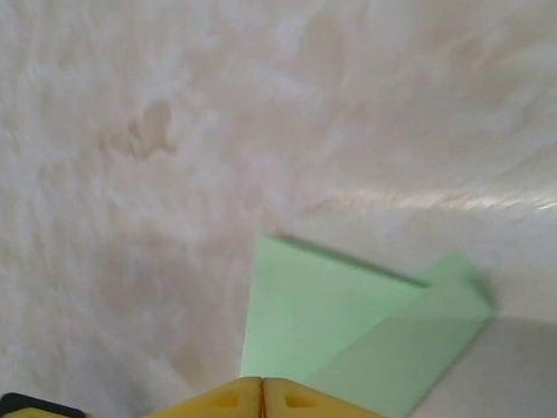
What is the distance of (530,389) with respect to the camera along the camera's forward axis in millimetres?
115

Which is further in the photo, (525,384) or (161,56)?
(161,56)

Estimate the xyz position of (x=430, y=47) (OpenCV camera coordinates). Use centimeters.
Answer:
(4.2, -4.5, 13.0)

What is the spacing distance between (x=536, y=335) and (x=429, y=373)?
0.104ft

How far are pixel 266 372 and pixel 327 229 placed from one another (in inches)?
2.56

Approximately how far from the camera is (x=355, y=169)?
148 mm

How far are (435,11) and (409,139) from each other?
1.37 inches

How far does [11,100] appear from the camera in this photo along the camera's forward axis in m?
0.368

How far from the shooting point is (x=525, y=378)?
116mm

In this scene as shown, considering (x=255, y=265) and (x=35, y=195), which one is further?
(x=35, y=195)

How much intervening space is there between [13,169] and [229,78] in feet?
0.893

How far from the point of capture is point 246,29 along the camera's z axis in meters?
0.180

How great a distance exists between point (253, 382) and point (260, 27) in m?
0.134

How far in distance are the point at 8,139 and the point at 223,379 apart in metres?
0.302

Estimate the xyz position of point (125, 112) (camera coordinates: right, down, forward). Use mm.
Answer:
(-82, -52, 245)

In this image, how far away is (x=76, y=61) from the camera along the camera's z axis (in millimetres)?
282

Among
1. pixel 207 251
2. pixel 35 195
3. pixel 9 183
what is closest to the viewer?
pixel 207 251

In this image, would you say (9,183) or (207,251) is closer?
(207,251)

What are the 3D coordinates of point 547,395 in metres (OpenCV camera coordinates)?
(0.066, 0.046, 0.113)

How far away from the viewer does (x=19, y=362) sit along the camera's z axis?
1.266 ft

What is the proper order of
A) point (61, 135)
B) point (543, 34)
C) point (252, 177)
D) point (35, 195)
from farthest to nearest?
1. point (35, 195)
2. point (61, 135)
3. point (252, 177)
4. point (543, 34)

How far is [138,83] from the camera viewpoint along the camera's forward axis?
23.5 cm

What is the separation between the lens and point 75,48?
283 millimetres
